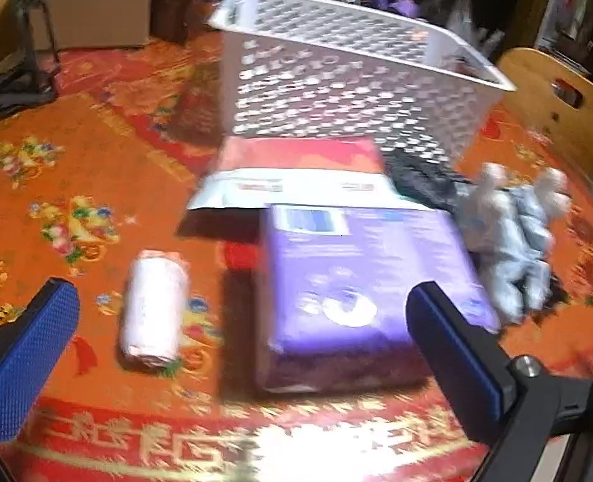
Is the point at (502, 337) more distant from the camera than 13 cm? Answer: yes
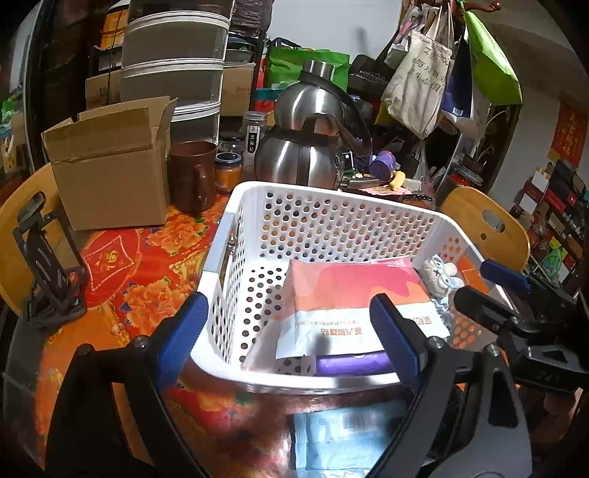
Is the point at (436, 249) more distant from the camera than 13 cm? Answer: yes
